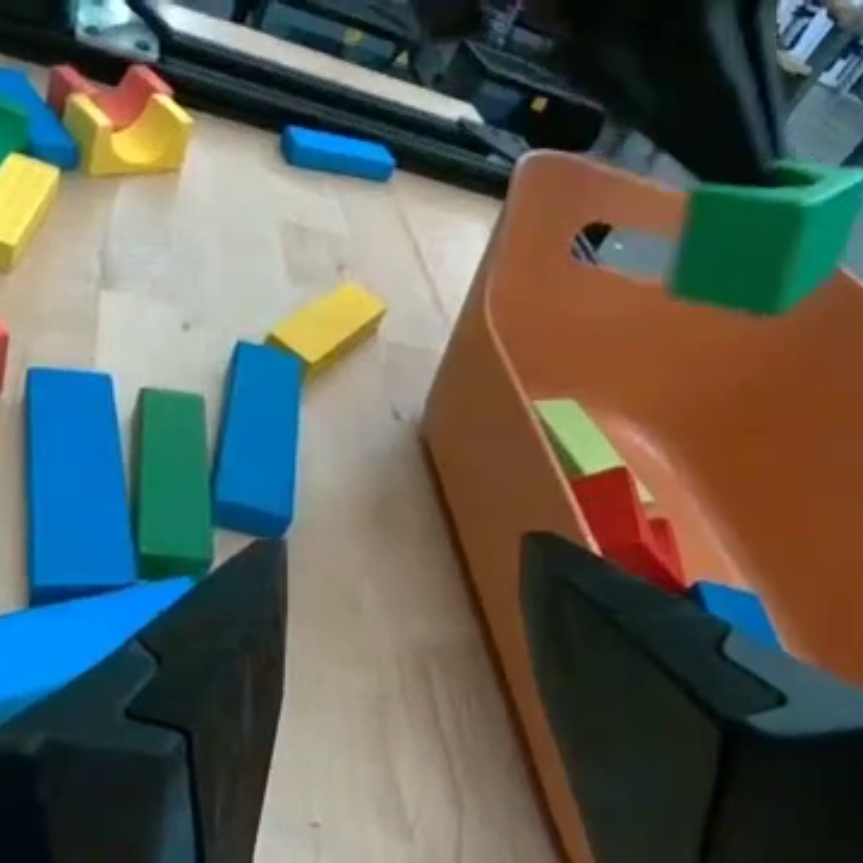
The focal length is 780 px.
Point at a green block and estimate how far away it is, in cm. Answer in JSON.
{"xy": [765, 236], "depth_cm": 19.5}
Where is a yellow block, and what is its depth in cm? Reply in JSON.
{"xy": [5, 214], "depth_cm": 32.0}
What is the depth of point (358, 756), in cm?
22.5
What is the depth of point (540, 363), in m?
0.38
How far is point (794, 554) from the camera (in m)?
0.33
